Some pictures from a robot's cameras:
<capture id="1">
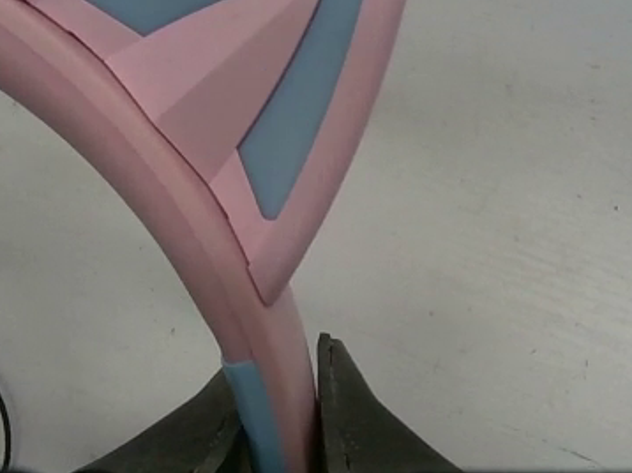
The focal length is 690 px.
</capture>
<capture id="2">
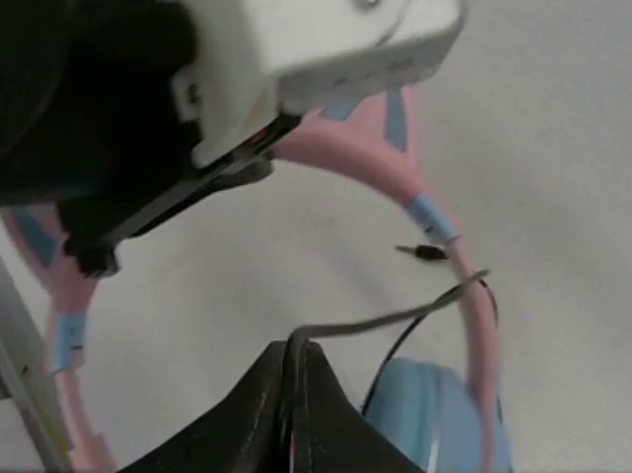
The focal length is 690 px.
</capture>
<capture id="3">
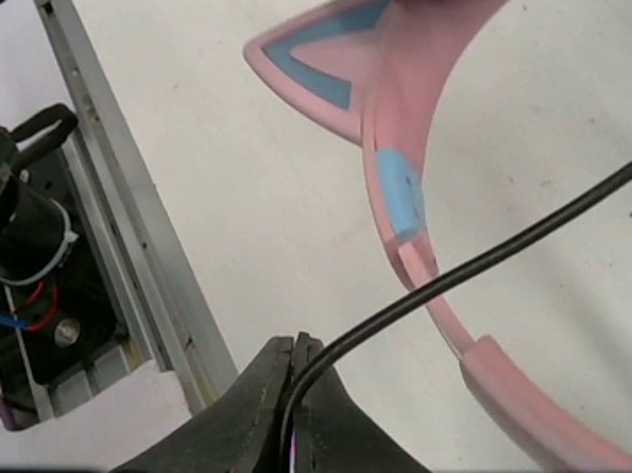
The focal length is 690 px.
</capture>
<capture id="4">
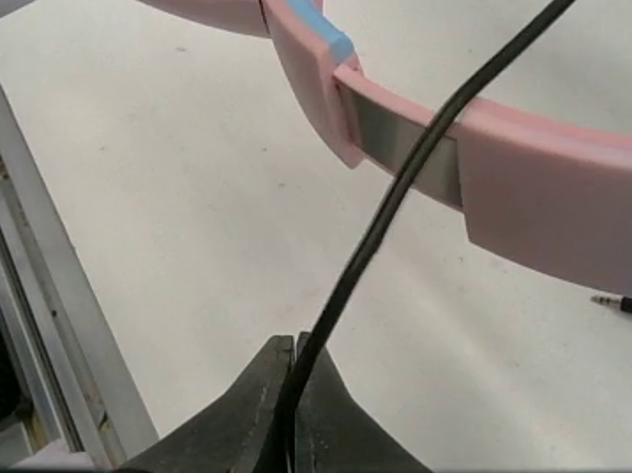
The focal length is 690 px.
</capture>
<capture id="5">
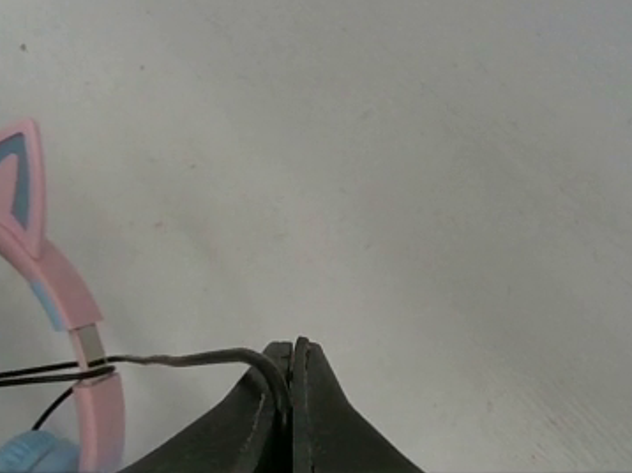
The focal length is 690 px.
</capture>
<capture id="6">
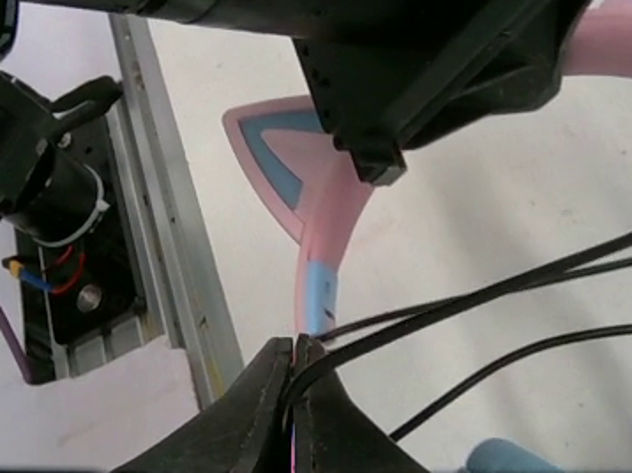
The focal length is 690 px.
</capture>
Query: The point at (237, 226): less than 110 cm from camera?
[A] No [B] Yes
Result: B
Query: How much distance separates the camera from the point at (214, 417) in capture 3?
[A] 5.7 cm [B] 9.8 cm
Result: B
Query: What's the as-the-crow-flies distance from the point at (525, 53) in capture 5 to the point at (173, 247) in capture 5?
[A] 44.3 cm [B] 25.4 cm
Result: B
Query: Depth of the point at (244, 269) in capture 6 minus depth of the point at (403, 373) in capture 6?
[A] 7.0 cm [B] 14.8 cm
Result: A
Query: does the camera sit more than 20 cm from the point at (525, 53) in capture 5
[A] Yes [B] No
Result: A
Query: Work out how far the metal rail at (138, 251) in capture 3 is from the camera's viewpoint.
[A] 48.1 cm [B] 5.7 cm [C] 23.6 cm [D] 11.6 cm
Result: A
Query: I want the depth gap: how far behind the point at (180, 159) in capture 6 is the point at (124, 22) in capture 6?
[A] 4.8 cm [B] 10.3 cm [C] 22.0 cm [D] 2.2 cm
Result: B
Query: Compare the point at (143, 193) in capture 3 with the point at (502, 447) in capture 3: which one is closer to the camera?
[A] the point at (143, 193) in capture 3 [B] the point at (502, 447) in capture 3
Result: B
